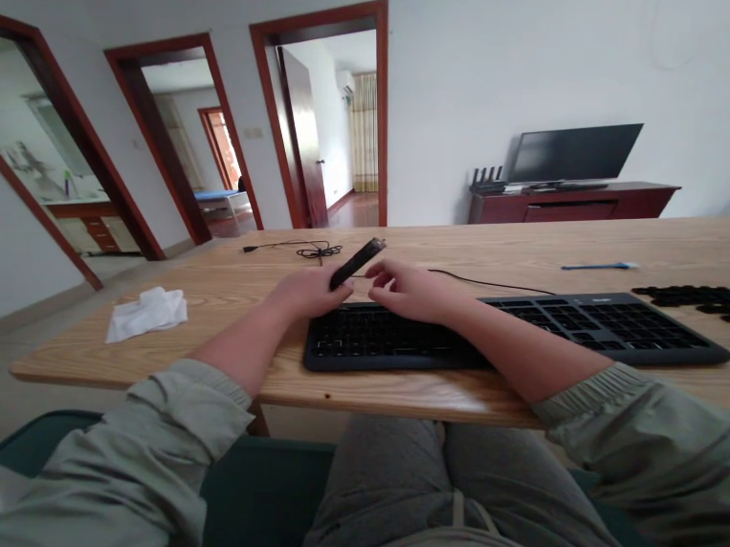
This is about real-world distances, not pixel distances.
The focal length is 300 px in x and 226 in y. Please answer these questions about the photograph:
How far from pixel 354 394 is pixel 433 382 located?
80mm

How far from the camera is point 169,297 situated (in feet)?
1.527

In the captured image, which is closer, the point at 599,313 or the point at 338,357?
the point at 338,357

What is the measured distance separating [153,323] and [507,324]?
18.12 inches

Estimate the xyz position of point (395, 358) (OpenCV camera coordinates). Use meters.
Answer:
(0.033, 0.124, 0.317)

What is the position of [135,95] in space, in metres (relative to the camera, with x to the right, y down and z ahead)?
(-1.733, -1.765, 2.241)

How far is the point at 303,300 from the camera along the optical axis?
0.335 metres

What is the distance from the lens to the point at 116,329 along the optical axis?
0.397m

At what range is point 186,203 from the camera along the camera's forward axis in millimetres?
2778

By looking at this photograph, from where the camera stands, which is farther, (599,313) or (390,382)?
(599,313)

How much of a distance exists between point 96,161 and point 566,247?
2999mm

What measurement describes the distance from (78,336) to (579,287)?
2.477ft

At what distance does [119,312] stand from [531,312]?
62.3 centimetres

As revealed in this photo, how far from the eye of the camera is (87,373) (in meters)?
0.313

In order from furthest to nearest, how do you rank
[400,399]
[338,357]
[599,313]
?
[599,313] → [338,357] → [400,399]

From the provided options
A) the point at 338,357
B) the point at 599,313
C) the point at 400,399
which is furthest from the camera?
the point at 599,313

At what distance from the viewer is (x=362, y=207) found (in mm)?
6005

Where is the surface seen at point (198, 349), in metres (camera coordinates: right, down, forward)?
(-0.166, 0.100, 0.272)

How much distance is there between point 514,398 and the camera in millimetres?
274

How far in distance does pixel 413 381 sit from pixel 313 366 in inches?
4.19

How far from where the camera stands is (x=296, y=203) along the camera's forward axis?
2833mm

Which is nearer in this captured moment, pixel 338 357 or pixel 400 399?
pixel 400 399

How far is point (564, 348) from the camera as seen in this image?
0.825 ft
